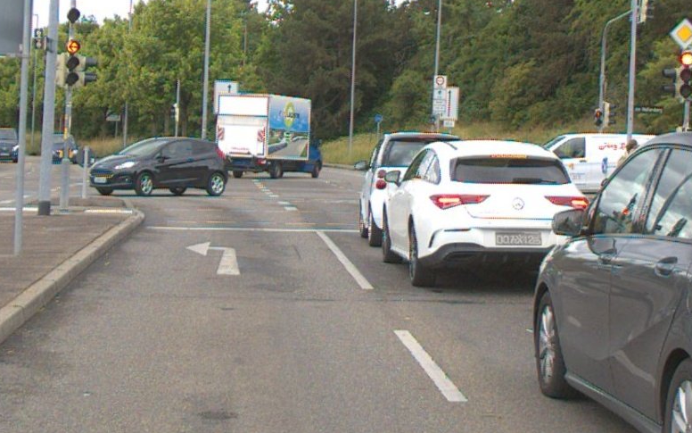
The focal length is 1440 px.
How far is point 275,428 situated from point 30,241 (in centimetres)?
1074

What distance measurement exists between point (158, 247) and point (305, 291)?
5.50 meters

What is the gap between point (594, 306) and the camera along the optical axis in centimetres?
775

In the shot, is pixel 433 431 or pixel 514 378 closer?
pixel 433 431

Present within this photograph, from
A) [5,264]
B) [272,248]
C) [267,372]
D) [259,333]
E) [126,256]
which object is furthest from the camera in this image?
[272,248]

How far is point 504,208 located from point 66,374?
19.6ft

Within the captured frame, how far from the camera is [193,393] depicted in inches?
336

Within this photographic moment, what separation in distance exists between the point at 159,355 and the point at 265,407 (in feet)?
6.44

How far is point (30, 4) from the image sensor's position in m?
15.5

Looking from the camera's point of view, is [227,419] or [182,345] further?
[182,345]

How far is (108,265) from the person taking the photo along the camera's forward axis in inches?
634

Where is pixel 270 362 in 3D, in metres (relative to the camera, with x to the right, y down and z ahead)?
(-0.50, 0.91, 9.58)

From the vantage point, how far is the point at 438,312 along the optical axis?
40.7 feet

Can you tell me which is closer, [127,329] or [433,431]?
[433,431]

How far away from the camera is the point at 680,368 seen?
619 centimetres

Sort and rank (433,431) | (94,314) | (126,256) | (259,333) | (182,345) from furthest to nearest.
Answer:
(126,256) > (94,314) > (259,333) > (182,345) > (433,431)

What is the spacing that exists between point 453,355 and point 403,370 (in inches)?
31.5

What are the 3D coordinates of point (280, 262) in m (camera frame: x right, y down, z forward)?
(-0.78, 0.52, 17.04)

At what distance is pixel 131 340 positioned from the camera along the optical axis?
34.4ft

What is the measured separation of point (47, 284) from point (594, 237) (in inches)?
247

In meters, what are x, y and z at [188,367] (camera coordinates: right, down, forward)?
(-1.01, 0.92, 9.28)

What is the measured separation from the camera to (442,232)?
14046mm

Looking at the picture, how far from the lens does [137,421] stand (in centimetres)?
764
